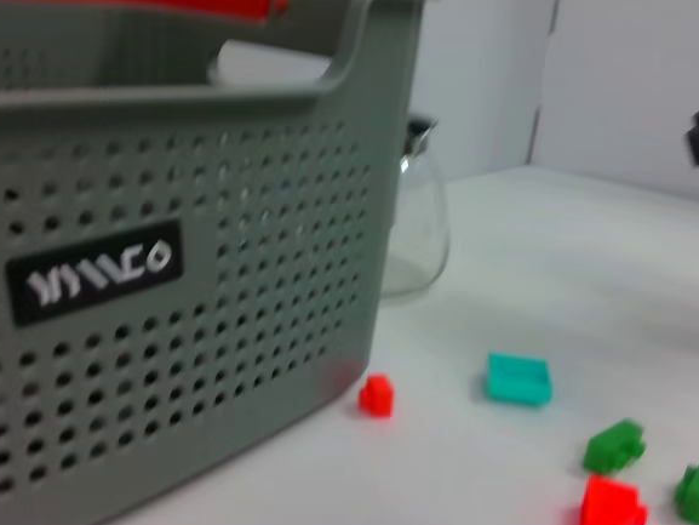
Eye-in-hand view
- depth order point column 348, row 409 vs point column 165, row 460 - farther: point column 348, row 409
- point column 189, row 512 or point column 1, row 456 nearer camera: point column 1, row 456
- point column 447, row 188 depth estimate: 81.0 centimeters
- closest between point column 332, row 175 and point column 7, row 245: point column 7, row 245
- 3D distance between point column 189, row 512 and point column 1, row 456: 8.2 centimeters
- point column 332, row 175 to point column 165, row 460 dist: 12.8 centimeters
